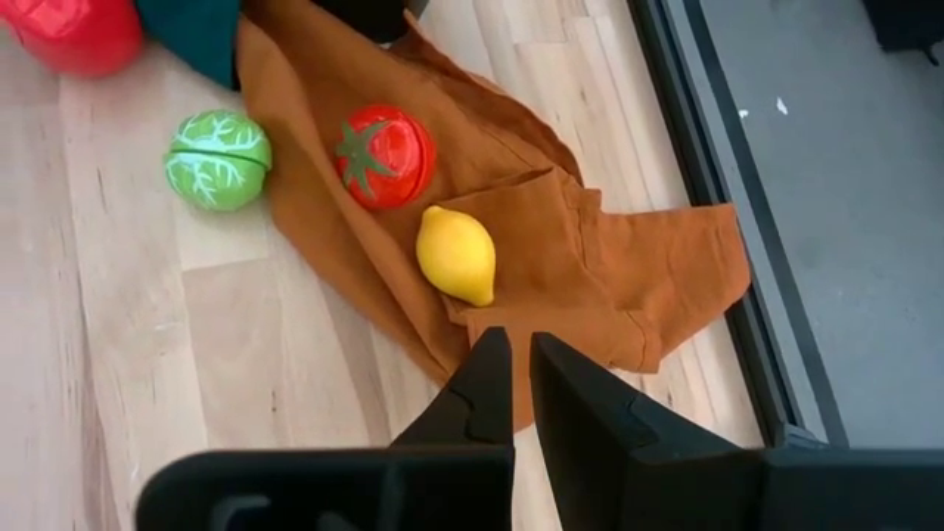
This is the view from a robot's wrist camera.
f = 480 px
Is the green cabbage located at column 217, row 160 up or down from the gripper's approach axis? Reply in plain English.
You'd move up.

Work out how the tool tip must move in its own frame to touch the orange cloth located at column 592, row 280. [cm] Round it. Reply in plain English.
Move 6cm right, 6cm down and 18cm forward.

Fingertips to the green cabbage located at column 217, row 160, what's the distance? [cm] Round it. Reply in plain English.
Roughly 20cm.

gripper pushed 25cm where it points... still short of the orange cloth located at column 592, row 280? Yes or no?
no

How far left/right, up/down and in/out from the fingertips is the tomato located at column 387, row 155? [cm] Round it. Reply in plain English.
Shift 5cm left, 2cm up and 15cm forward.

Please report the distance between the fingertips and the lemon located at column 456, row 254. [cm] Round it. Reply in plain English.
Roughly 15cm.

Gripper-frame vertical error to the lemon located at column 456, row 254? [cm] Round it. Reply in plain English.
Go 3cm down.

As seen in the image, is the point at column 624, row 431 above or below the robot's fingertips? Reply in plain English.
In the image, the point at column 624, row 431 is below the robot's fingertips.

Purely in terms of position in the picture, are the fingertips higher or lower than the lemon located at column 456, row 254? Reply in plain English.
In the picture, the fingertips appear lower than the lemon located at column 456, row 254.

